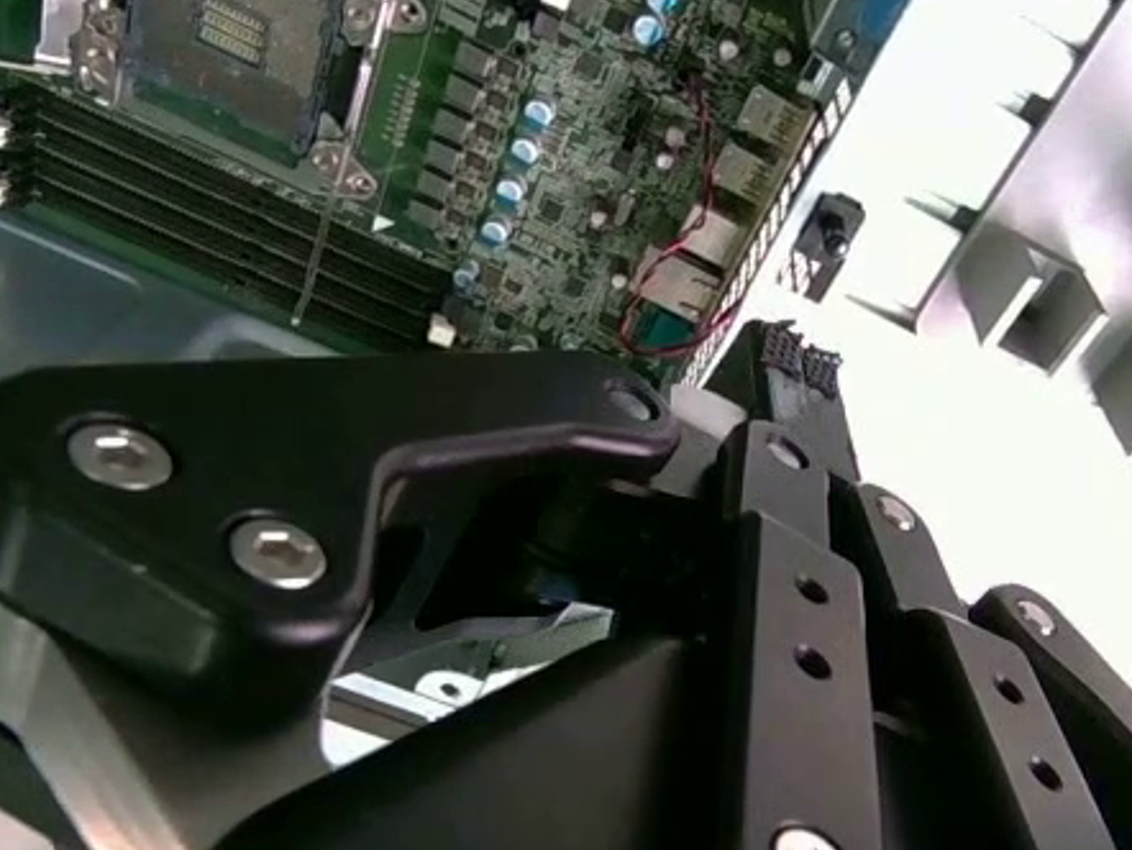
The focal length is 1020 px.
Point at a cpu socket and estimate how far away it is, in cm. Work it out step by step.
Pixel: (244, 32)
Edges: (129, 60), (336, 60)
Size in the image = 336 - 129 = 207 px
True size ~ 6.5 cm
Distance = focal length * true size / size in the image = 1020 * 6.5 / 207 = 32.0 cm
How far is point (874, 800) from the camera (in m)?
0.08
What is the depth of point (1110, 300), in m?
0.36
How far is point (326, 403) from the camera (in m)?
0.09
